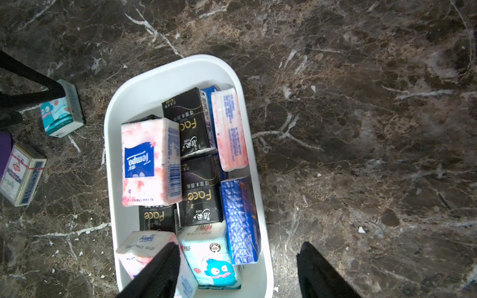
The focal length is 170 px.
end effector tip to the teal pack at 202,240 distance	8.2 cm
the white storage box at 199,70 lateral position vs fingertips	4.1 cm to the left
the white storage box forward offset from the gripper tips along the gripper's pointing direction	13.4 cm
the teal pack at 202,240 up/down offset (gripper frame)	5.7 cm down
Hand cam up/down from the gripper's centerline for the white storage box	Up
